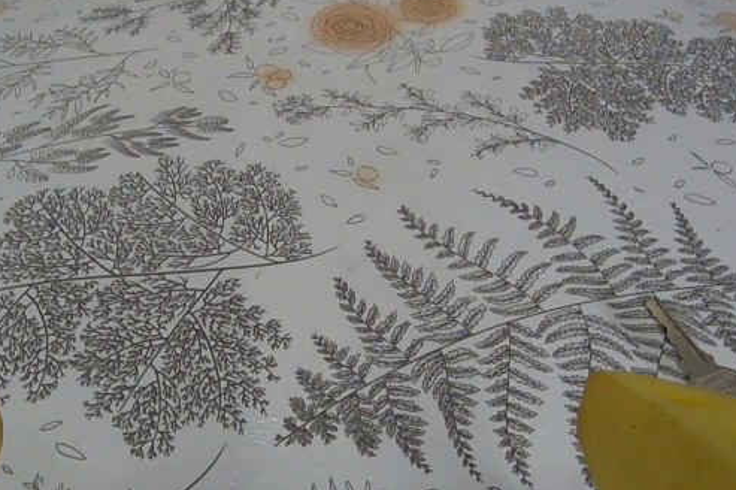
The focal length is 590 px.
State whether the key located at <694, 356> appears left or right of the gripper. Right.
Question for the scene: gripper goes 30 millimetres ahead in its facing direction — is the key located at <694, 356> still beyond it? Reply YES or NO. YES.
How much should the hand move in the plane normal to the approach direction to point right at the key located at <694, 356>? Right: 120 millimetres, then down: 45 millimetres.
